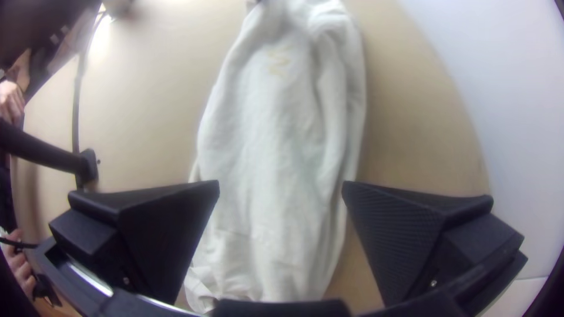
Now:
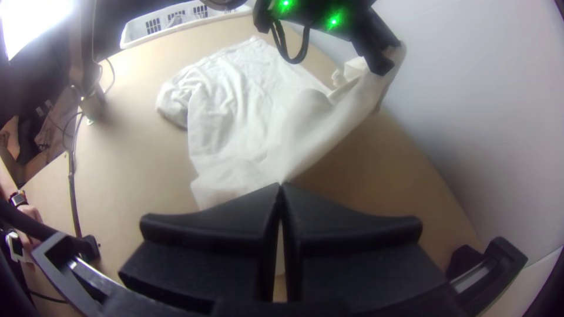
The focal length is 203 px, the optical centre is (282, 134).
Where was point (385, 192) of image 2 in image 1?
[439, 141]
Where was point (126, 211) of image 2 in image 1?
[142, 114]
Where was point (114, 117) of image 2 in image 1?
[143, 12]
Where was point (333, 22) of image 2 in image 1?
out of view
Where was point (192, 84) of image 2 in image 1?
out of view
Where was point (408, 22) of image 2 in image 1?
out of view
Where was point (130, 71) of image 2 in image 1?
out of view
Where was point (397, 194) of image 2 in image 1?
[448, 148]
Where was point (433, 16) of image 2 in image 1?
out of view
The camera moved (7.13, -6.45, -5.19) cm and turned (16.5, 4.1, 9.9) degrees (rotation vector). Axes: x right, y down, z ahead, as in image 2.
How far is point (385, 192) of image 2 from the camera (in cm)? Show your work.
Same point in image 1: (439, 141)
Lens distortion: too large to triangulate
Estimated depth: about 35.2 cm
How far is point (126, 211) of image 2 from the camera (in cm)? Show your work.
Same point in image 1: (142, 114)
Lens distortion: too large to triangulate
Estimated depth: about 25.2 cm
